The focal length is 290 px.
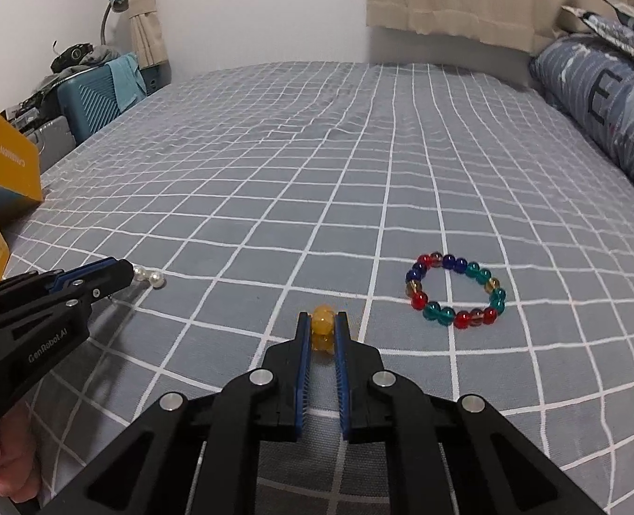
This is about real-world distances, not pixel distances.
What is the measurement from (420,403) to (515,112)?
0.78m

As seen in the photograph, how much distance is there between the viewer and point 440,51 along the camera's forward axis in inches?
28.09

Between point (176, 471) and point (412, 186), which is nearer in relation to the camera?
point (176, 471)

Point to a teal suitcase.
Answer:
(88, 99)

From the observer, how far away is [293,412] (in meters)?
0.07

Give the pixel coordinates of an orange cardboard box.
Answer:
[9, 166]

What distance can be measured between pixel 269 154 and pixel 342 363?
33.8 centimetres

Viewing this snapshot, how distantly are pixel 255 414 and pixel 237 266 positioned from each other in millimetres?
141

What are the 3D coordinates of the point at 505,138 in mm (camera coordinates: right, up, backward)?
(356, 225, -427)

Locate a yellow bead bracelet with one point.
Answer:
[321, 337]

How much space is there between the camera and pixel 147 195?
30.1 centimetres

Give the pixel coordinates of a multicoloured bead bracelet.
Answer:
(455, 290)

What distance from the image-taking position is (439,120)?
0.48m

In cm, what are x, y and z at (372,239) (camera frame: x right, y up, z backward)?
(4.2, 1.4, -21.3)

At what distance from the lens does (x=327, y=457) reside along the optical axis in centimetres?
9.7

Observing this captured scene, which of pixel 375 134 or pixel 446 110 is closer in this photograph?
pixel 375 134

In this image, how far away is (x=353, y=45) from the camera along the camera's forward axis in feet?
2.55

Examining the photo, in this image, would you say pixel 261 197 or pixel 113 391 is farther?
pixel 261 197

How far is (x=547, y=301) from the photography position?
0.487 ft

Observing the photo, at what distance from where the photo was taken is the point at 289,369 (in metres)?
0.08

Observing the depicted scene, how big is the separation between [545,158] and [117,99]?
1.27 m
